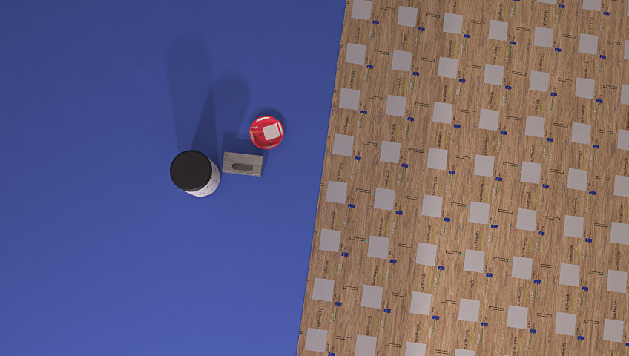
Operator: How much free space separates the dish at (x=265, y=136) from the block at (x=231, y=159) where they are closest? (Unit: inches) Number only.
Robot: 0.6
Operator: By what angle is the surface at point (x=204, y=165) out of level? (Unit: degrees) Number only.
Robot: 1
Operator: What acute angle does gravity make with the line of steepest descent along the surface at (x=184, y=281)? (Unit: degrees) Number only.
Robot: 90
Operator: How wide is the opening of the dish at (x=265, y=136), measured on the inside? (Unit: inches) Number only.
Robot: 2.4
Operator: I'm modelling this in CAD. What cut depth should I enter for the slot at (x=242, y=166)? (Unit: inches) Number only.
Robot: 0.6
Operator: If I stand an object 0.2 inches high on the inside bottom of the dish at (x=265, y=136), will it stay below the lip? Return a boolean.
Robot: True
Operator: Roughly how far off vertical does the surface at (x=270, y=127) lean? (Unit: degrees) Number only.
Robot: 89
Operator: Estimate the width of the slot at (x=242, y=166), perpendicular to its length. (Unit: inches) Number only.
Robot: 0.5
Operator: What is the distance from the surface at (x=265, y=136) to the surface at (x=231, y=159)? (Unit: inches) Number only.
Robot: 3.3
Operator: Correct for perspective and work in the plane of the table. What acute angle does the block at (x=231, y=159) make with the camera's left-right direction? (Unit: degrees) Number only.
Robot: 6
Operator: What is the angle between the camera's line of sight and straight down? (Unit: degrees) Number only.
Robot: 7
